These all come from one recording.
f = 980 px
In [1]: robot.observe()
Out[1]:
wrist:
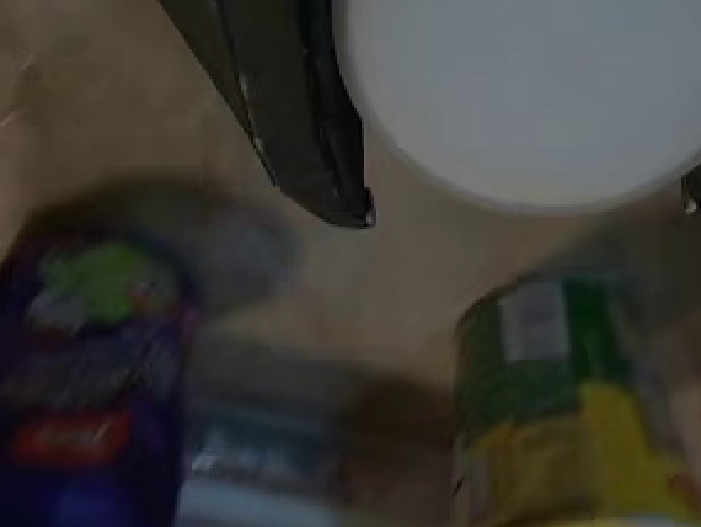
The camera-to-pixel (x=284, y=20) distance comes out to 7.7 cm.
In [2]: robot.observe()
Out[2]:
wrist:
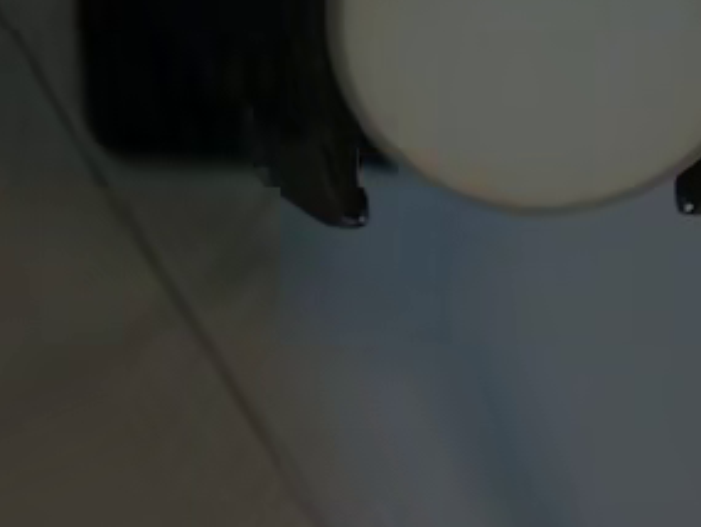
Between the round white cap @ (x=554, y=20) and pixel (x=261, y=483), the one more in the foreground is the round white cap @ (x=554, y=20).
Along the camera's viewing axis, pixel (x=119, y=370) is 91.3 cm out.
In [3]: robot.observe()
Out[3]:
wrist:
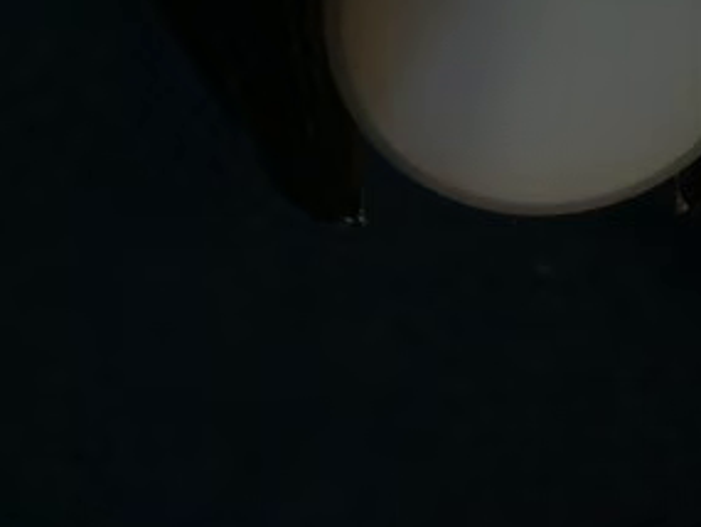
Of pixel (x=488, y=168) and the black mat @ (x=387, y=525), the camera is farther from the black mat @ (x=387, y=525).
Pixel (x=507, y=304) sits 62.8 cm from the camera.
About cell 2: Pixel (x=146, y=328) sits 90.2 cm from the camera.
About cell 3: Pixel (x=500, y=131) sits 7.9 cm from the camera.
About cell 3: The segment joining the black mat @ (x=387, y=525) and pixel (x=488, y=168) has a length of 57.5 cm.
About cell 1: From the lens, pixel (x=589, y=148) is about 8.0 cm away.
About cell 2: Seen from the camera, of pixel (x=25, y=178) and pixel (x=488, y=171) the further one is pixel (x=25, y=178).
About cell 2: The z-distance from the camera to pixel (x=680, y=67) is 7.2 cm.
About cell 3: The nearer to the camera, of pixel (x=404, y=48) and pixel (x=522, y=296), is pixel (x=404, y=48).
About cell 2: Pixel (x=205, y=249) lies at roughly 88.0 cm from the camera.
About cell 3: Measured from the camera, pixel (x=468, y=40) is 7.4 cm away.
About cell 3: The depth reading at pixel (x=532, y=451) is 61.4 cm.
